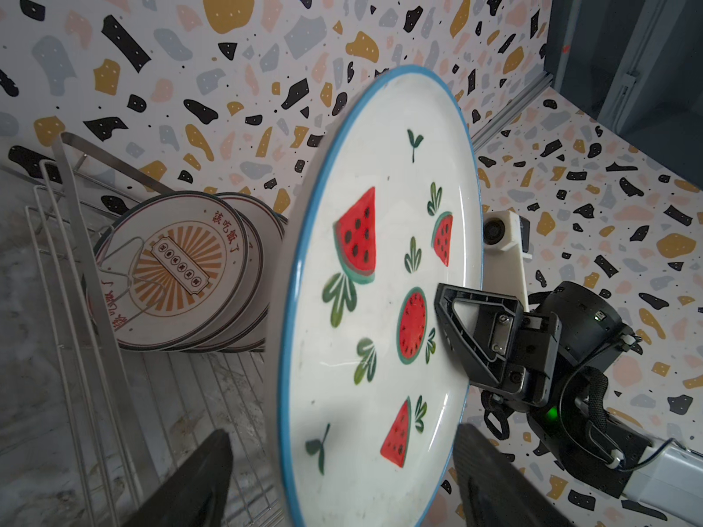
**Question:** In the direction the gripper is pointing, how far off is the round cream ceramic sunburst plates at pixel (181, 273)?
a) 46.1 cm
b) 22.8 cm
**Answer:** b

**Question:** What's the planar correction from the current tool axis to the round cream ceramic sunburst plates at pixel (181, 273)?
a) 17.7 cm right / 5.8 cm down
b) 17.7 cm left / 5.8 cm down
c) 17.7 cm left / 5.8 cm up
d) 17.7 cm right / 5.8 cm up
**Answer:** b

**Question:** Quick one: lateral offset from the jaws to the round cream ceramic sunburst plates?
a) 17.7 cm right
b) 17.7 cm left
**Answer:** b

